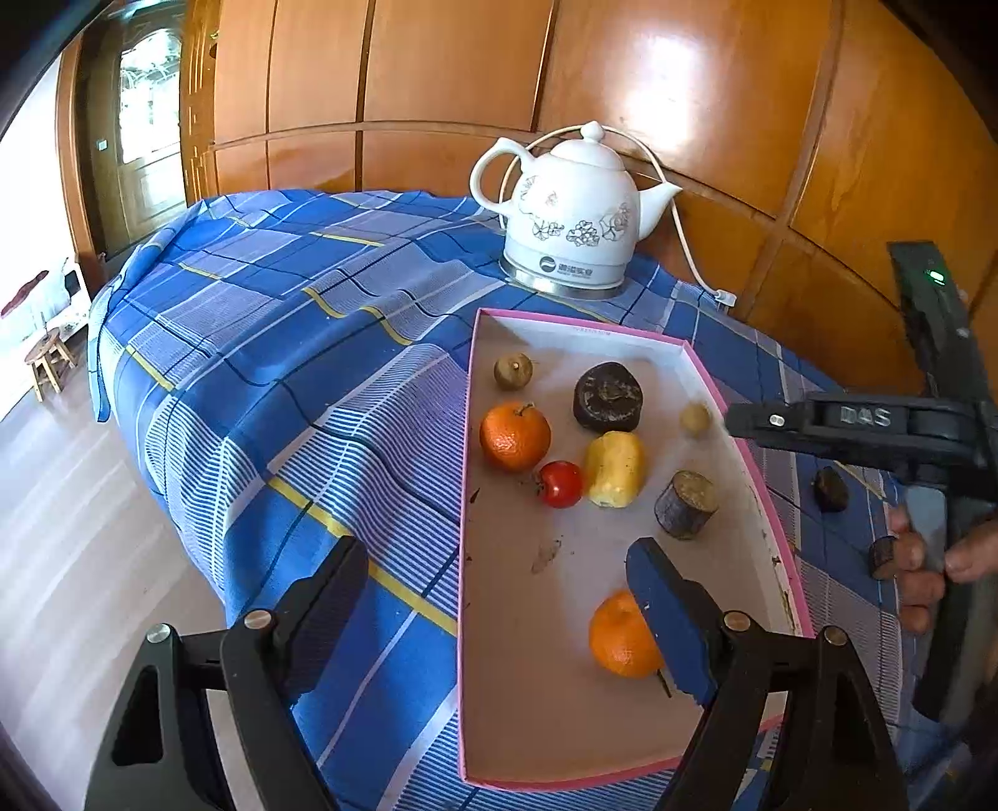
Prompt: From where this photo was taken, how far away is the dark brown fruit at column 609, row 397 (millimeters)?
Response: 241 mm or so.

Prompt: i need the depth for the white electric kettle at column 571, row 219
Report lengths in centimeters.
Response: Roughly 33.1 cm from the viewpoint.

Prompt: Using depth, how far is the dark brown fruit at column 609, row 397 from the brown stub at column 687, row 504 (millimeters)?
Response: roughly 87 mm

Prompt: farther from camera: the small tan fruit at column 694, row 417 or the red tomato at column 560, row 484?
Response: The small tan fruit sits farther back.

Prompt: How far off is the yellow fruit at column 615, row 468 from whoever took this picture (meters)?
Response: The depth is 0.202 m.

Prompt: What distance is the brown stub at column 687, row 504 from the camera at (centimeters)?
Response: 18.7 cm.

